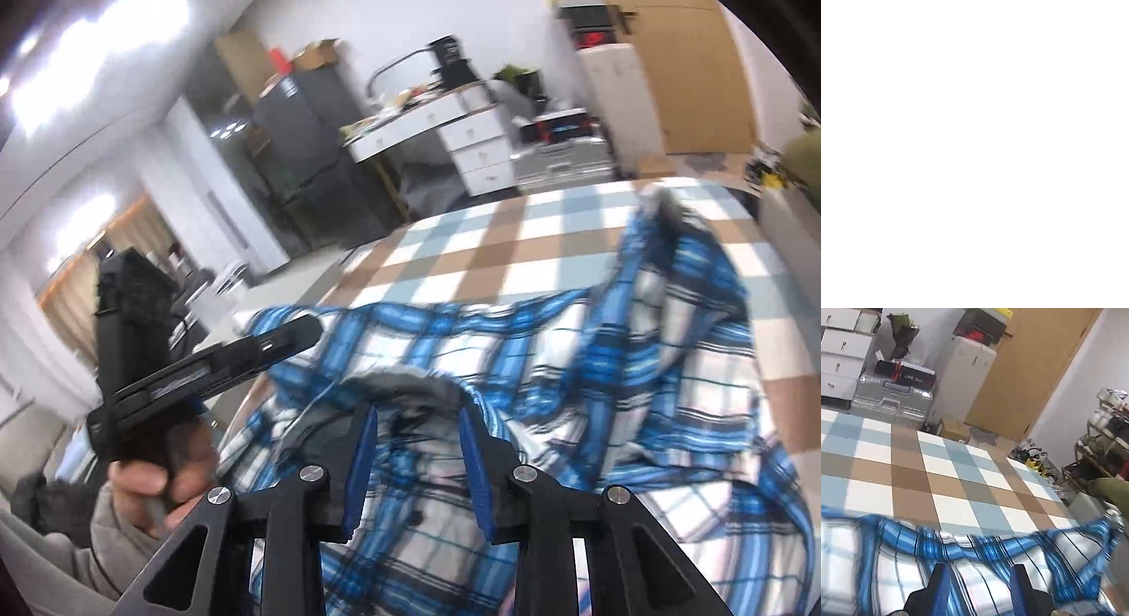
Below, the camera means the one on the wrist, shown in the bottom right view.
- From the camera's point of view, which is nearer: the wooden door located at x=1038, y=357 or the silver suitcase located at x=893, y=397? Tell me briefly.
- the silver suitcase
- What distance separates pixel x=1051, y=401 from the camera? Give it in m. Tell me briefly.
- Roughly 2.40 m from the viewpoint.
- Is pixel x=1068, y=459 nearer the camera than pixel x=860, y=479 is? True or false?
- false
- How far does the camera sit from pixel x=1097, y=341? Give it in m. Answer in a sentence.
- I'd estimate 2.03 m.
